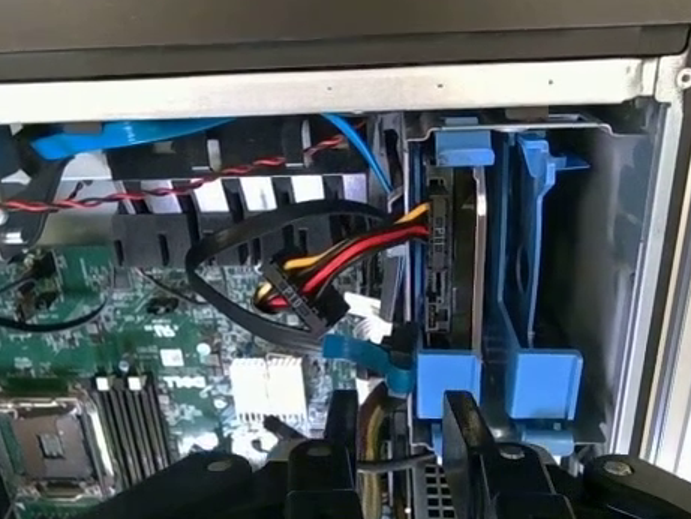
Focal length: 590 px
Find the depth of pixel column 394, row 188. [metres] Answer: 0.221 m
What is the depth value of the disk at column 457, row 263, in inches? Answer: 7.5 in
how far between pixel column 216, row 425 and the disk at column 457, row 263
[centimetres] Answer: 25.9 cm
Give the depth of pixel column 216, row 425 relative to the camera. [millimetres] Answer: 393 mm
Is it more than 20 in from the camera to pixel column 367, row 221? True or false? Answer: false
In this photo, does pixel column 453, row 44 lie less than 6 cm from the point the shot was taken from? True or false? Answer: false
